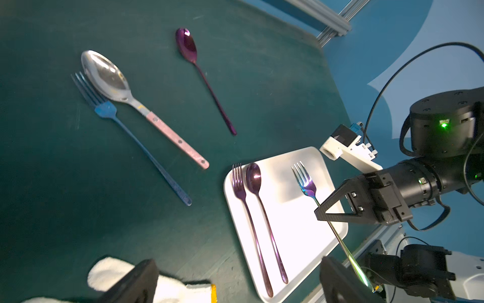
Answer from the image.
lateral offset of the dark spoon at pixel (185, 42) from the gripper fingers? Answer: Left 10.0 cm
my fingertips and the blue fork at pixel (104, 108), less than 17 cm apart? (Y/N) Answer: N
What left-right and up-down translation of the end effector aligns it with the silver spoon at pixel (108, 80), leaving depth alone? Answer: Left 17.4 cm, up 7.6 cm
Is the white tray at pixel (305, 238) within a radius of 17 cm around the gripper fingertips? (Y/N) Answer: N
After going 53 cm forward, am I still short of the dark spoon at pixel (185, 42)? (Y/N) Answer: N
The silver spoon at pixel (108, 80) — how far ahead of the fingertips along the approach axis? Answer: 18.5 cm
